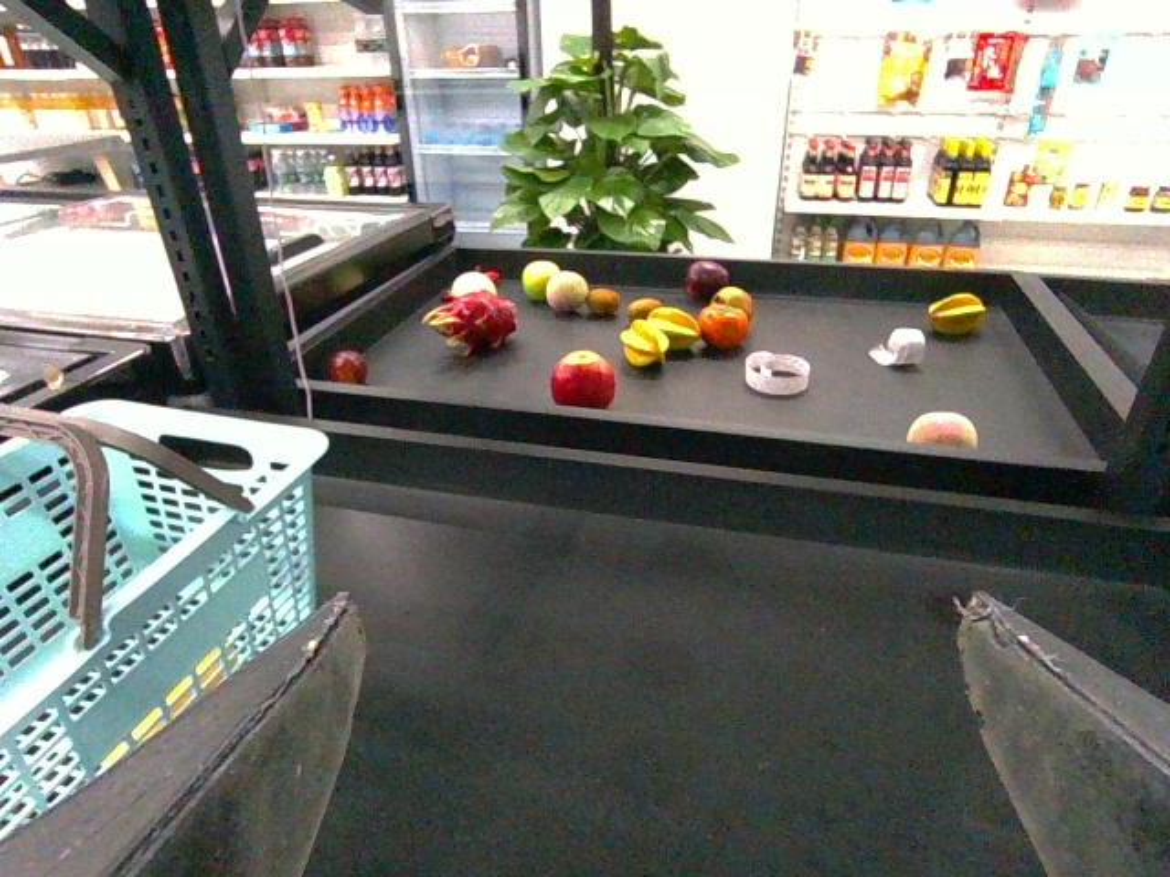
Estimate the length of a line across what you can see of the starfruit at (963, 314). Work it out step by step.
True span: about 9.6 cm
Edge pixels: (929, 314), (986, 314)
Span in pixels = 986 - 929 = 57 px
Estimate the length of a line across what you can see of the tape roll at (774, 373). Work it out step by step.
True span: about 9.5 cm
Edge pixels: (746, 373), (808, 373)
Span in pixels = 808 - 746 = 62 px
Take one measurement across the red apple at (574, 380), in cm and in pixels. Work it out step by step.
True span: about 9.4 cm
Edge pixels: (551, 380), (615, 380)
Span in pixels = 615 - 551 = 64 px
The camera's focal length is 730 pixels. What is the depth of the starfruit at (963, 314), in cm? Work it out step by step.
Depth = focal length * true span / span in pixels = 730 * 9.6 / 57 = 122.9 cm
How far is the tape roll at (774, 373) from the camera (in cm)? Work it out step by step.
Depth = focal length * true span / span in pixels = 730 * 9.5 / 62 = 111.9 cm
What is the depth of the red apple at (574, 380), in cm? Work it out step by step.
Depth = focal length * true span / span in pixels = 730 * 9.4 / 64 = 107.2 cm
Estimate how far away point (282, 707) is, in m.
0.077
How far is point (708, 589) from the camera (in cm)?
72.6
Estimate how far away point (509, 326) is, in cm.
130.1
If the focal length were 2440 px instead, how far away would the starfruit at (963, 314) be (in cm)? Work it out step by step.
Depth = focal length * true span / span in pixels = 2440 * 9.6 / 57 = 410.9 cm
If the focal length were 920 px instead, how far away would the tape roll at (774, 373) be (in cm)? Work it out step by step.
Depth = focal length * true span / span in pixels = 920 * 9.5 / 62 = 141.0 cm
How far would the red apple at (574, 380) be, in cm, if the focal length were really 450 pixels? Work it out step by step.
Depth = focal length * true span / span in pixels = 450 * 9.4 / 64 = 66.1 cm
